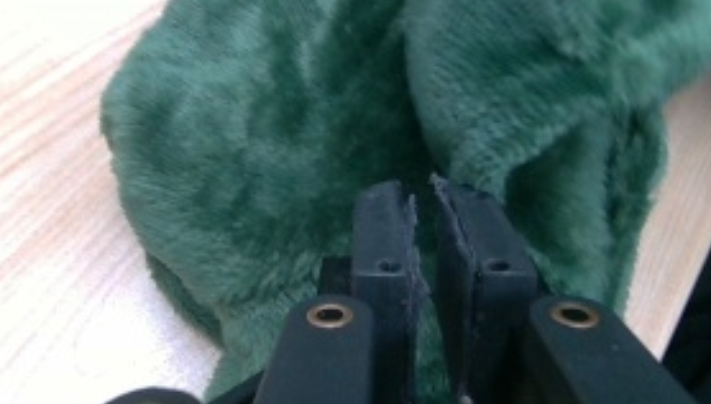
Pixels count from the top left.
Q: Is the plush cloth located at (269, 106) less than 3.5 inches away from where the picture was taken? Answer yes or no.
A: No
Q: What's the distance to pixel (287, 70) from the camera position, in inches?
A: 5.3
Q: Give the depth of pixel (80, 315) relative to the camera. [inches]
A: 5.8
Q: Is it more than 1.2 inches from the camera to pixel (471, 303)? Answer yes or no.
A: Yes
